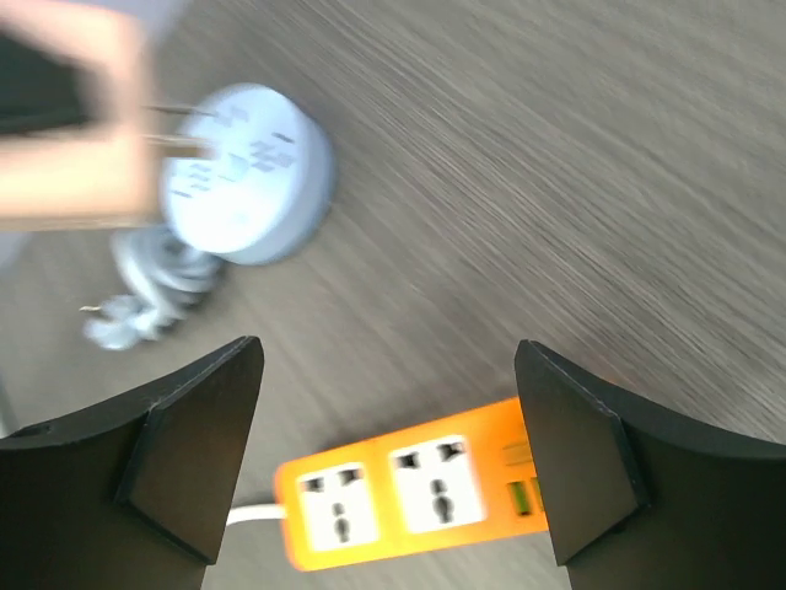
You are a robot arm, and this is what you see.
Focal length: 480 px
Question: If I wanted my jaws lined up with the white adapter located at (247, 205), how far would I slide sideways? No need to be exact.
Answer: That's 8 centimetres left.

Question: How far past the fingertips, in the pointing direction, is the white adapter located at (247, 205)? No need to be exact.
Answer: Roughly 12 centimetres ahead of the tips.

